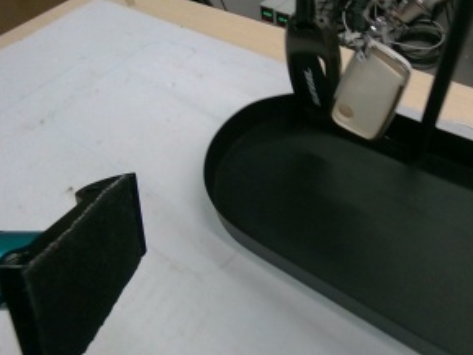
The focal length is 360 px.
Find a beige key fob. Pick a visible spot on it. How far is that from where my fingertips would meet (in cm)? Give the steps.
Where the fingertips would meet: at (301, 192), depth ≈ 11.2 cm
Beige key fob: at (370, 89), depth ≈ 22.0 cm
Forward = object depth − fingertip depth = 22.0 − 11.2 = 10.8 cm
Right of the fingertips ≈ 5.2 cm
Down from the fingertips ≈ -5.7 cm
Distance = √(forward² + right² + down²) = √(10.8² + 5.2² + (-5.7)²) = 13.3 cm
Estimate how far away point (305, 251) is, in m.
0.258
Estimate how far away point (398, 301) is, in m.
0.230
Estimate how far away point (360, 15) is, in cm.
150.8
